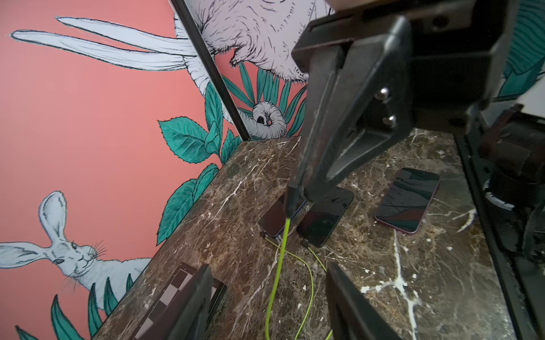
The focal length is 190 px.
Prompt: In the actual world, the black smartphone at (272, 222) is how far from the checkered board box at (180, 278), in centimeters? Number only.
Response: 23.9

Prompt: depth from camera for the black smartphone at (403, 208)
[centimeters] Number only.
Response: 37.2

